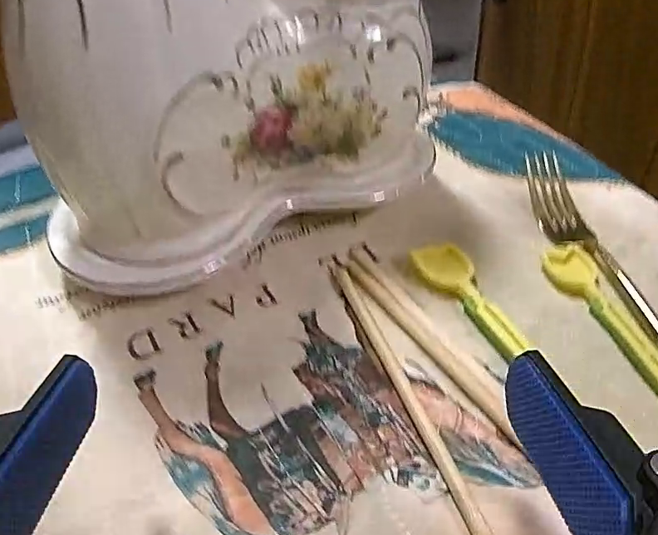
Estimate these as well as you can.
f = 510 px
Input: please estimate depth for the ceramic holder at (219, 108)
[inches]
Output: 6.0 inches or so.
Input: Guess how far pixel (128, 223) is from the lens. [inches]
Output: Looks like 6.7 inches.
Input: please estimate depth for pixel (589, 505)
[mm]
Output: I'd estimate 74 millimetres.
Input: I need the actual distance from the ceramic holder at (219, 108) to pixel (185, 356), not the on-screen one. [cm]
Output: That's roughly 8.9 centimetres.
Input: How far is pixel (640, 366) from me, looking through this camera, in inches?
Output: About 6.6 inches.
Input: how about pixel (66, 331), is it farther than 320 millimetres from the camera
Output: No
